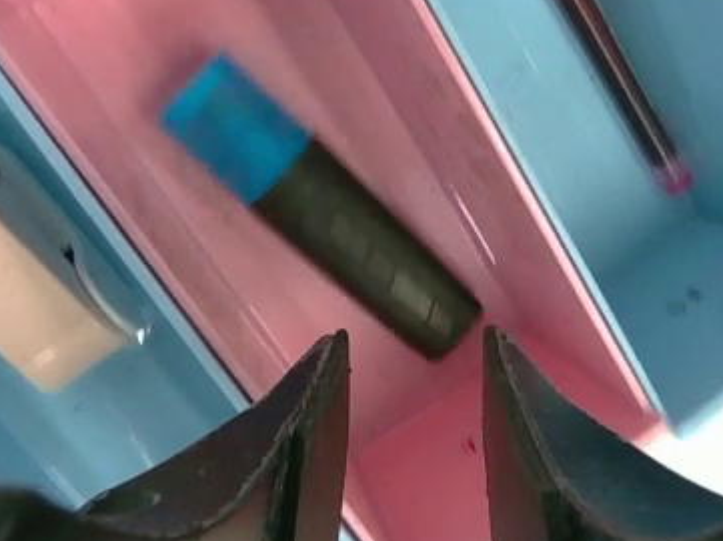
The estimated length of the blue-capped highlighter is 0.10 m.
